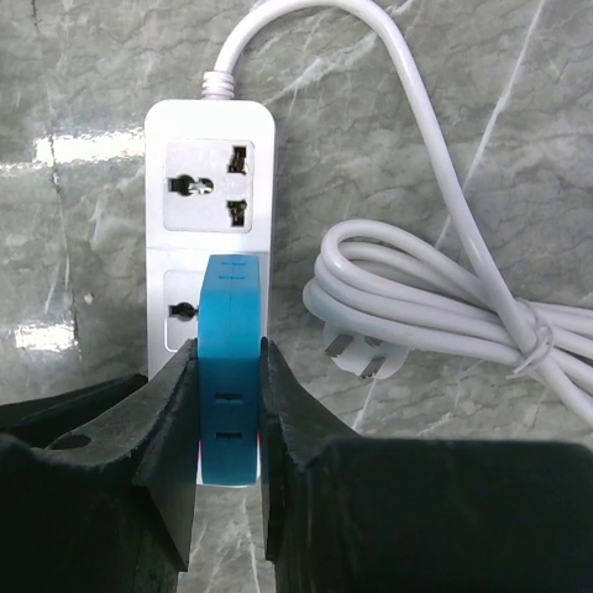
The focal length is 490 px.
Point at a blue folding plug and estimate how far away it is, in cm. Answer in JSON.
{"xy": [229, 318], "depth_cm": 13.0}
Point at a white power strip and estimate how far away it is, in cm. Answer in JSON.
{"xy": [209, 148], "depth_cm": 17.9}
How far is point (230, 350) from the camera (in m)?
0.13
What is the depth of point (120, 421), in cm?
8.6
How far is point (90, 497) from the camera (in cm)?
4.9
